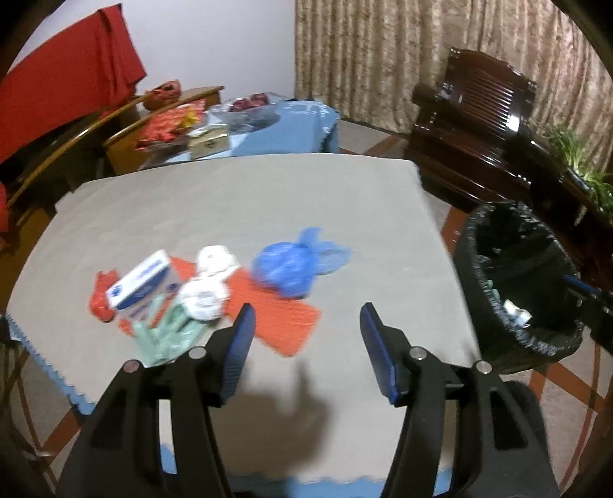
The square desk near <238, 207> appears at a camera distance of 0.425m.
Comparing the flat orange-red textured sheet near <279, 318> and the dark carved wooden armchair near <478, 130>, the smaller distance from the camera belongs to the flat orange-red textured sheet.
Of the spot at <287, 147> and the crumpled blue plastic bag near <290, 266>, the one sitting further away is the spot at <287, 147>.
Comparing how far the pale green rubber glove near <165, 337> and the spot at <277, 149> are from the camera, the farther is the spot at <277, 149>.
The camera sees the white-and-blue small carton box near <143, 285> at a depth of 0.239m.
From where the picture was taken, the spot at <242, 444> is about 0.180m away.
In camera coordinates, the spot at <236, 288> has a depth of 0.298m.
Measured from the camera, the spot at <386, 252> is 0.344m away.
